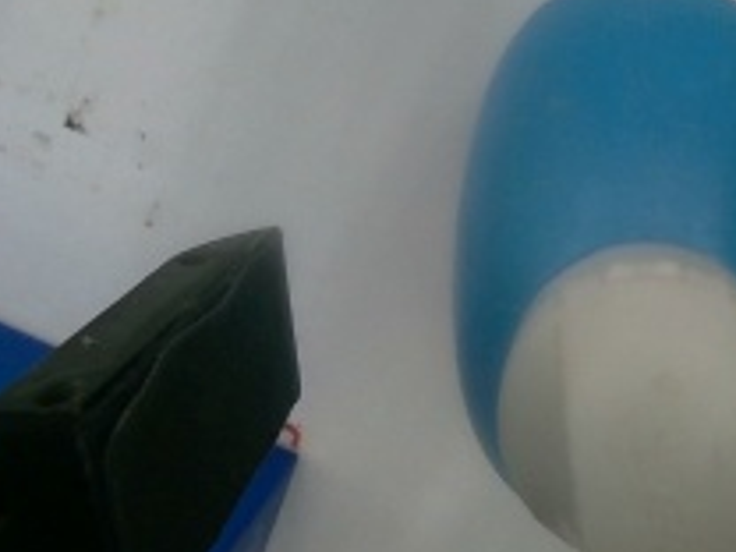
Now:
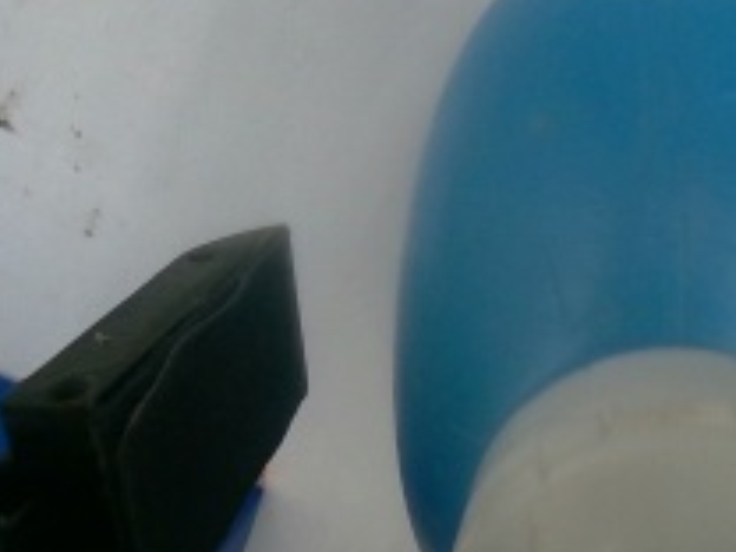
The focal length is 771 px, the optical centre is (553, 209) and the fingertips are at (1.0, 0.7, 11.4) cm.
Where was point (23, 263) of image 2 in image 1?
[89, 251]
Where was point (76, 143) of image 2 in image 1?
[140, 144]
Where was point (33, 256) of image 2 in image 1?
[99, 245]
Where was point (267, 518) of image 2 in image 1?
[300, 482]
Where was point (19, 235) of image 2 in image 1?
[87, 226]
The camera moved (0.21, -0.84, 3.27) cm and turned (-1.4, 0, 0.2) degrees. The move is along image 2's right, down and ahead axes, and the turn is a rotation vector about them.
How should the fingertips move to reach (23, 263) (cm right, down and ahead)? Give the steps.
Match in image 1: (89, 251)
Lens distortion: small
With the camera's turn undone = (89, 251) rotated by (1.4, 0, -0.2) degrees = (90, 234)
Disparity in x = 90 - 23 = 67 px
Pixels from centre = 90 - 553 = -463 px
Depth = (focal length × move right - pixels from centre × move ahead) / disparity = (771 × 0.21 - (-463) × 3.27) / 67 = (161.91 - (-1514.01)) / 67 = 1675.92 / 67 = 25.0 cm
Right of the camera ≈ -17.4 cm
Down from the camera ≈ 1.8 cm
From the fingertips = (right, down, depth) - fingertips = (-17.4, 1.8, 25.0) - (1.0, 0.7, 11.4) = (-18.4, 1.1, 13.6) cm
Between the fingers? no
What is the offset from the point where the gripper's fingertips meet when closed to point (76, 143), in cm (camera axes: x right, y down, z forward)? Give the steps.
Match in image 1: (140, 144)
Lens distortion: small
With the camera's turn undone = (140, 144) rotated by (1.4, 0, -0.2) degrees = (139, 126)
Disparity in x = 139 - 76 = 63 px
Pixels from centre = 139 - 553 = -414 px
Depth = (focal length × move right - pixels from centre × move ahead) / disparity = (771 × 0.21 - (-414) × 3.27) / 63 = (161.91 - (-1353.78)) / 63 = 1515.69 / 63 = 24.1 cm
Right of the camera ≈ -15.1 cm
Down from the camera ≈ -2.1 cm
From the fingertips = (right, down, depth) - fingertips = (-15.1, -2.1, 24.1) - (1.0, 0.7, 11.4) = (-16.1, -2.8, 12.7) cm
Between the fingers? no
